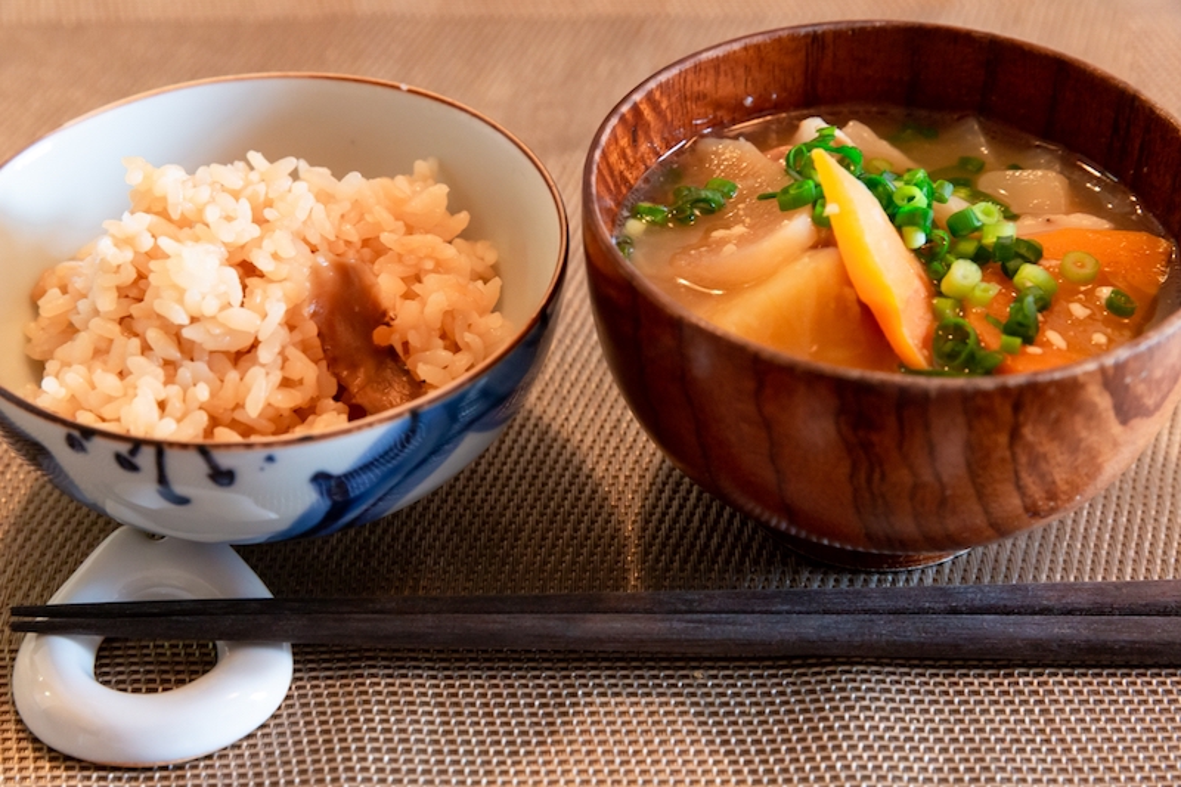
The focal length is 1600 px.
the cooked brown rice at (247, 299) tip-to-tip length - 3 in.
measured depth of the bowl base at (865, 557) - 11 in.
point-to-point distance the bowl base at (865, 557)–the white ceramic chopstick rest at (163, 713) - 5 in.
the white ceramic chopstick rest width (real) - 2 in.
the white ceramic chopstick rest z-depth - 10 in.
